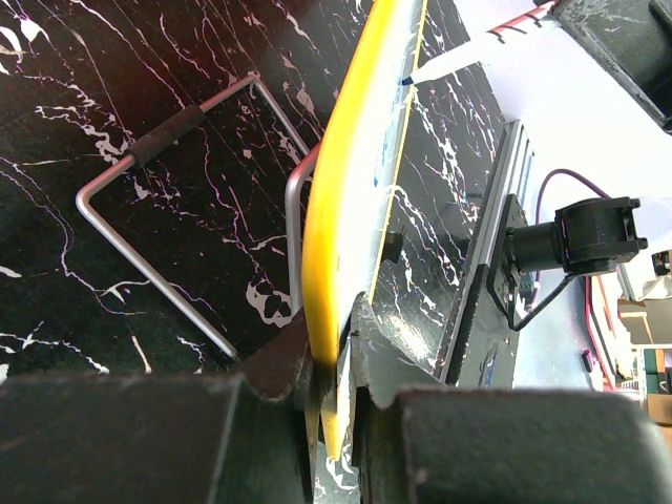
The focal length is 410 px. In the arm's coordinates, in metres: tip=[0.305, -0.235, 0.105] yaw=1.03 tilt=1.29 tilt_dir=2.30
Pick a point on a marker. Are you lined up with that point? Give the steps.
Marker: at (536, 21)
Where the gripper would land if it went straight down: (197, 328)
Gap right in the image ≈ 0.038 m
Gap up in the image ≈ 0.111 m
Image right, in the arm's axes = (cos(yaw), sin(yaw)) = (cos(1.03), sin(1.03)) = (0.515, 0.857)
Image up, in the arm's axes = (-sin(yaw), cos(yaw)) = (-0.857, 0.515)
Move = gap right · image right + gap up · image up = 0.038 · (0.515, 0.857) + 0.111 · (-0.857, 0.515) = (-0.076, 0.090) m
New position = tip + move = (0.305, -0.235) + (-0.076, 0.090) = (0.229, -0.145) m
Distance to move = √((-0.076)² + 0.090²) = 0.118 m
Lined up (within 0.02 m)? 0.118 ≥ 0.02, so no
